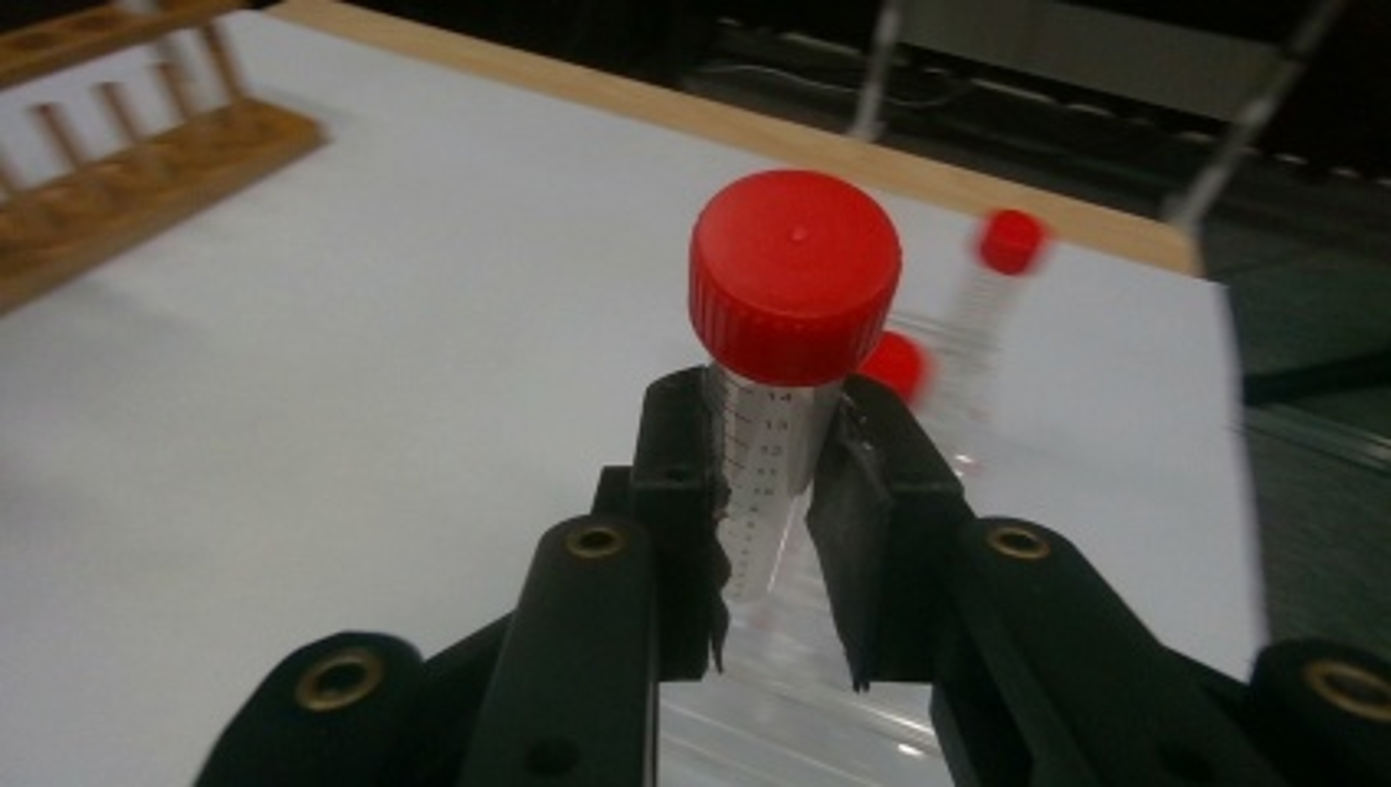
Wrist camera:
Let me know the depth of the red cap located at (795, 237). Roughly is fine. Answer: 0.07 meters
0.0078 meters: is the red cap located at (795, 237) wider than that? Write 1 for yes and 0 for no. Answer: 1
